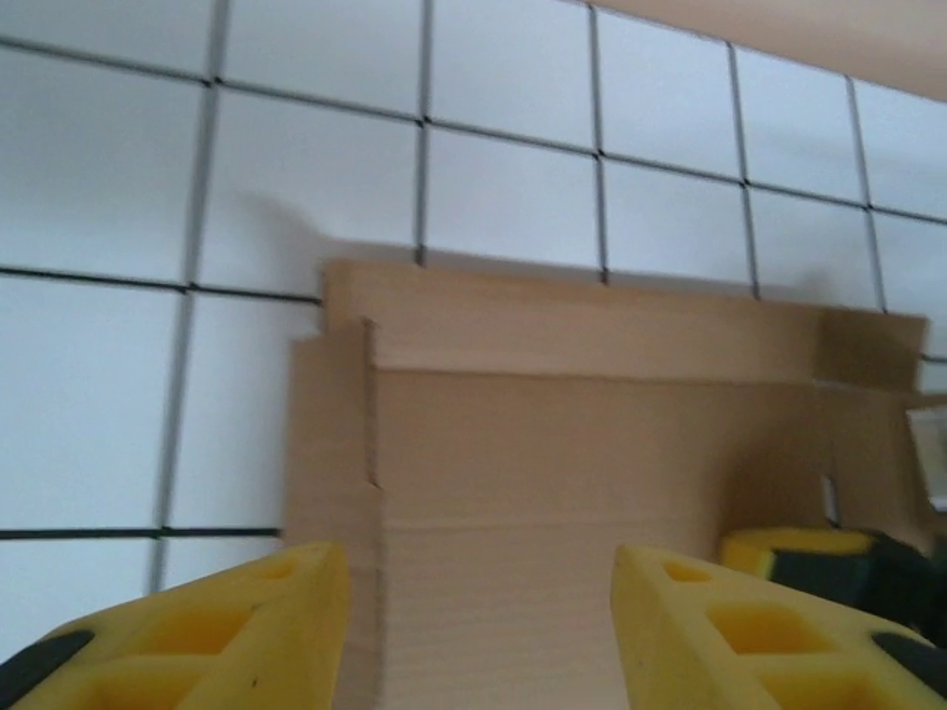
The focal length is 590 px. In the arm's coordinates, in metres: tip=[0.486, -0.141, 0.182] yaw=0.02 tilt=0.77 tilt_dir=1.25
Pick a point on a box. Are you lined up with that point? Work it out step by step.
Box: at (494, 429)
Going straight down, the gripper lands at: (356, 532)
Error right in the image ≈ 0.062 m
Error up in the image ≈ 0.046 m
Image right, in the arm's axes = (cos(yaw), sin(yaw)) = (cos(0.02), sin(0.02)) = (1.000, 0.020)
Image up, in the arm's axes = (-sin(yaw), cos(yaw)) = (-0.020, 1.000)
Move = error right · image right + error up · image up = 0.062 · (1.000, 0.020) + 0.046 · (-0.020, 1.000) = (0.061, 0.047) m
New position = tip + move = (0.486, -0.141) + (0.061, 0.047) = (0.547, -0.094) m
Length of the move = √(0.061² + 0.047²) = 0.077 m
Lined up (within 0.02 m)? 0.077 ≥ 0.02, so no
